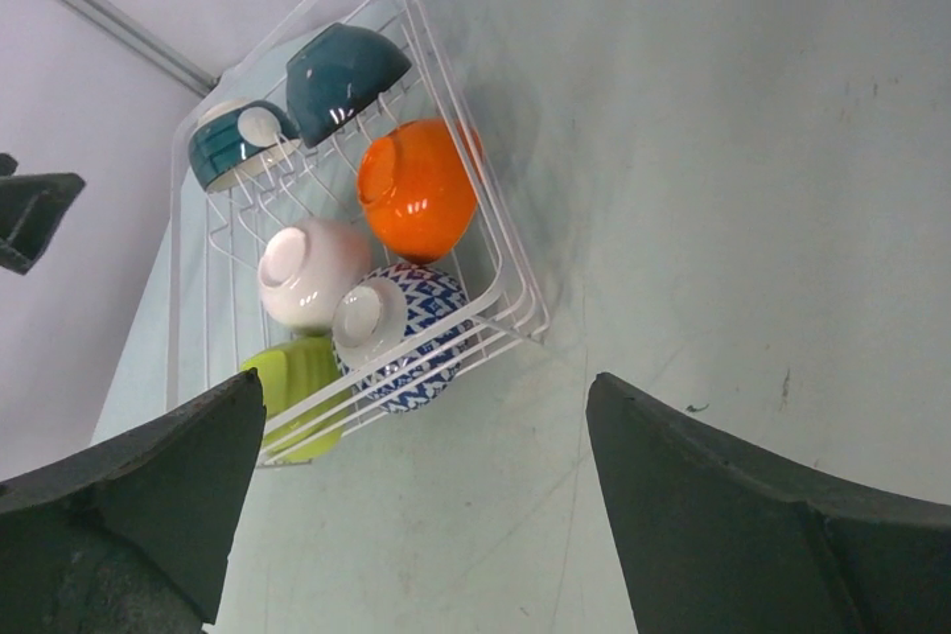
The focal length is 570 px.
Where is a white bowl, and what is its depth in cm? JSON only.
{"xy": [315, 264], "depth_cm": 46.4}
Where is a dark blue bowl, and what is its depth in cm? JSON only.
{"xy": [349, 65], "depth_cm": 47.0}
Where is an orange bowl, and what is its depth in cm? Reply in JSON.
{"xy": [411, 184], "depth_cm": 40.4}
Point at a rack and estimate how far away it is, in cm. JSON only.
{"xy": [221, 326], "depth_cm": 65.3}
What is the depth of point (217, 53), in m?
0.860
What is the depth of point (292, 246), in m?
0.481
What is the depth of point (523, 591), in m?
0.350
